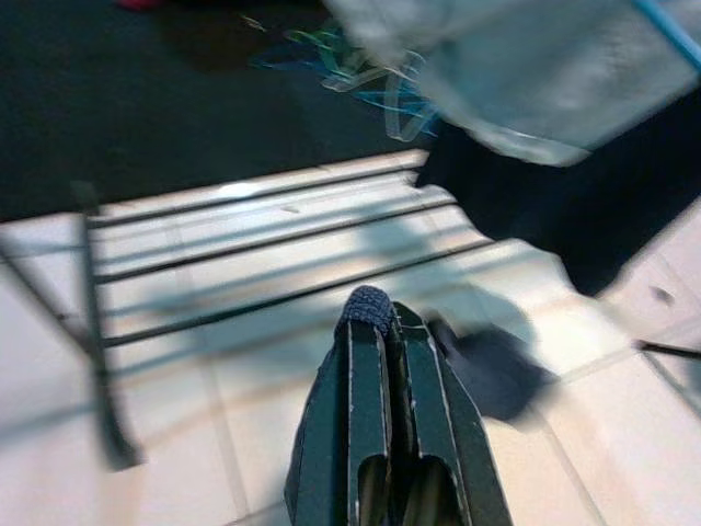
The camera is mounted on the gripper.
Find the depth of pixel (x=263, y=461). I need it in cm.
Pixel (x=263, y=461) sits about 71.2 cm away.
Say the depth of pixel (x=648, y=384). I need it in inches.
35.9 in, roughly.
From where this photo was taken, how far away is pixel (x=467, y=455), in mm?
67 mm from the camera.
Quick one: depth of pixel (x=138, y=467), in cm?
Somewhere near 67.4 cm.
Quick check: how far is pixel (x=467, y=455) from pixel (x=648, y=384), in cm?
Around 105.3 cm, point to point.
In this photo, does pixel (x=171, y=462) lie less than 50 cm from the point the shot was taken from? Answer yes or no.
no
